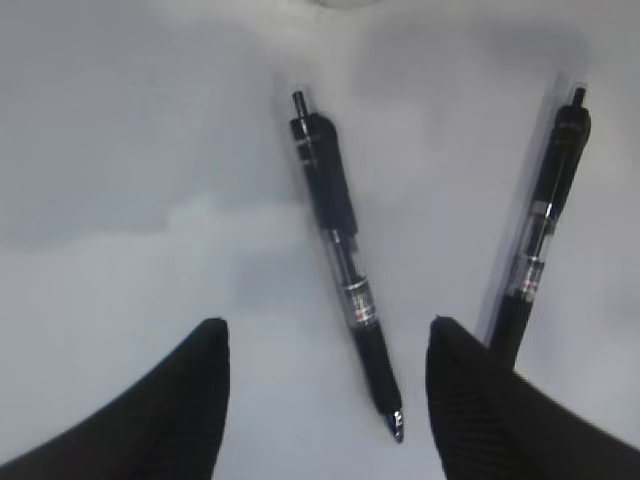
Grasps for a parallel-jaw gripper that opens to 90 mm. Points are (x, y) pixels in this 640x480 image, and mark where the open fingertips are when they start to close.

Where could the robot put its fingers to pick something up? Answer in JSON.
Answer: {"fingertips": [[294, 307], [406, 266]]}

